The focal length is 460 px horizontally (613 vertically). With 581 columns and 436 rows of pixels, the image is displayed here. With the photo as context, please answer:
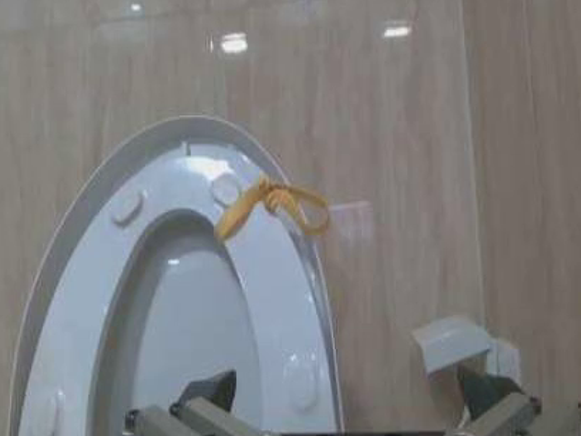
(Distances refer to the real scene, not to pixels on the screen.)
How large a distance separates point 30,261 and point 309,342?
0.639 m

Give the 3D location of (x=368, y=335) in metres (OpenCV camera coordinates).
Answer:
(0.146, 0.165, 0.852)

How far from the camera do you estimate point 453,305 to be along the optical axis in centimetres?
84.1

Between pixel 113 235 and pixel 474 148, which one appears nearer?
pixel 113 235

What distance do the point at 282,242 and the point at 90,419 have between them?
0.264 m

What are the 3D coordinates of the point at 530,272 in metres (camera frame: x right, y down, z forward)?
(0.350, 0.060, 0.642)

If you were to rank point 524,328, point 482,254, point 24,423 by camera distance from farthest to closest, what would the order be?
point 482,254
point 524,328
point 24,423

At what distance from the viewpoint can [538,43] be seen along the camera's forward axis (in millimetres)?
584

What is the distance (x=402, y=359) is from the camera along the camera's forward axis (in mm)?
843

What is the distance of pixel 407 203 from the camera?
0.864 metres

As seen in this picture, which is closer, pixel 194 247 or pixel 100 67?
pixel 194 247

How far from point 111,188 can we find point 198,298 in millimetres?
155

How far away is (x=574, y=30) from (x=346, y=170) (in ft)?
1.455

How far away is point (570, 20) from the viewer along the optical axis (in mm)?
510

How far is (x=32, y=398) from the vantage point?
539 millimetres

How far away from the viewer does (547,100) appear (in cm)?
56.9

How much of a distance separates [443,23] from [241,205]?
0.549 meters

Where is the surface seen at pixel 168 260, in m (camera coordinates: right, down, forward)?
(-0.156, 0.041, 0.608)

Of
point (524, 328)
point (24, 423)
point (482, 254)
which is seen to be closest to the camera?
point (24, 423)

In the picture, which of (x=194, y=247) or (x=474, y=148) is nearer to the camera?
(x=194, y=247)

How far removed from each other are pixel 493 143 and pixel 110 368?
0.632 m

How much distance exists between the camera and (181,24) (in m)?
0.918

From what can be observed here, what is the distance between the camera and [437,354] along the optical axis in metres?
0.713
